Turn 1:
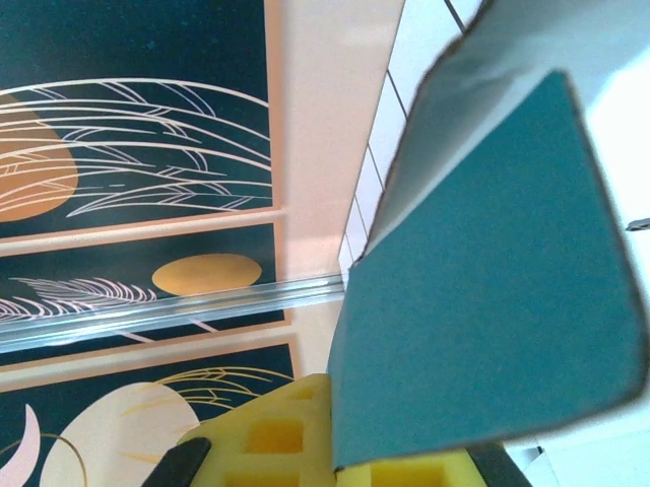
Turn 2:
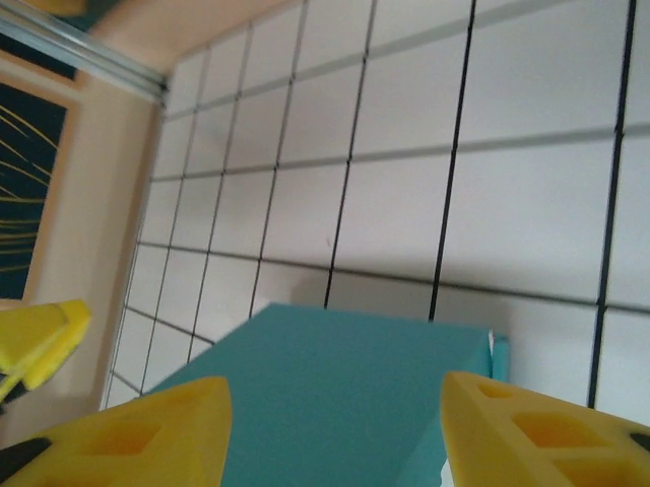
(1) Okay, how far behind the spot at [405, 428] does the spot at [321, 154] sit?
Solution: Approx. 8.3 inches.
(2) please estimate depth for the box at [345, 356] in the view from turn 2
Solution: Approx. 9.6 inches.
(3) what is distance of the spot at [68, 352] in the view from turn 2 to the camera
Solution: Approx. 10.6 inches.
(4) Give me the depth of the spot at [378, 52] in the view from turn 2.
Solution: Approx. 14.2 inches.
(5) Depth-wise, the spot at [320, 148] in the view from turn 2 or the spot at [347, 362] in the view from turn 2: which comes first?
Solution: The spot at [347, 362] in the view from turn 2.
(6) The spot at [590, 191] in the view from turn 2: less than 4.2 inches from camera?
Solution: No.
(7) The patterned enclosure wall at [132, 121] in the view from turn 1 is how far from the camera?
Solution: Approx. 14.5 inches.
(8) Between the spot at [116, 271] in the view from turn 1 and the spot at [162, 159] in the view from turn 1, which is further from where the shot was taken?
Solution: The spot at [116, 271] in the view from turn 1.
